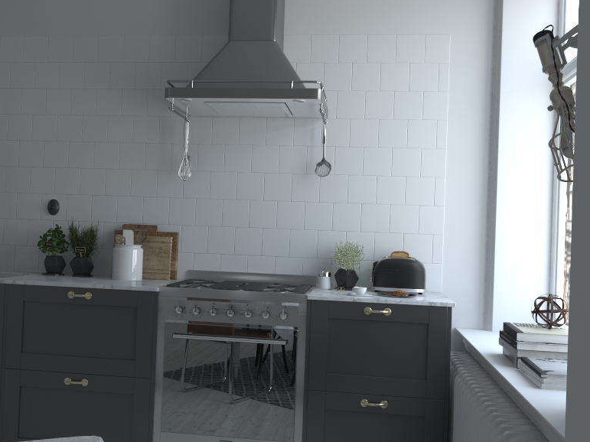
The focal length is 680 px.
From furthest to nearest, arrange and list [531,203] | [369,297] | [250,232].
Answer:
[250,232], [531,203], [369,297]

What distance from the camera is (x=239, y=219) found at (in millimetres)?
4095

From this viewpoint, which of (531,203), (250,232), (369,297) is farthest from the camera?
(250,232)

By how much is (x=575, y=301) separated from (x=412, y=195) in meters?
2.57

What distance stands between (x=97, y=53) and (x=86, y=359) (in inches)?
75.1

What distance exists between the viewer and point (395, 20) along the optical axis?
403cm

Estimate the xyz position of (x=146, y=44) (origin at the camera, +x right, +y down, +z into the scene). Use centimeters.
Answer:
(-92, -109, 418)

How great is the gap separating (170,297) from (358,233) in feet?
3.90

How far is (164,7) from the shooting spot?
417 cm

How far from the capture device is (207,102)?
3666mm

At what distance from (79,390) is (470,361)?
6.71 ft

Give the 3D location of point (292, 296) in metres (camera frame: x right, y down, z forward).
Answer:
(-0.01, 0.38, 3.44)

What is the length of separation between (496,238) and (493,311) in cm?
41

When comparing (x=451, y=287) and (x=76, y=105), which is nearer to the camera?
(x=451, y=287)

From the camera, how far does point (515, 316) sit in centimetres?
384

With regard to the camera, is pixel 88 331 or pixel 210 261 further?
pixel 210 261

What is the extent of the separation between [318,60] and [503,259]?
158 centimetres

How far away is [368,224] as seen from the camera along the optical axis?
13.2 feet

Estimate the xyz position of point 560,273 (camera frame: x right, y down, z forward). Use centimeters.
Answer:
(144, 28, 375)

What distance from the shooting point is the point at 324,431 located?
340cm

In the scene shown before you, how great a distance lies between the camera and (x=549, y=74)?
68.7 inches

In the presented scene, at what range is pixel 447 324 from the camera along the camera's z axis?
335 cm

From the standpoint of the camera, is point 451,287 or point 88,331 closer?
point 88,331
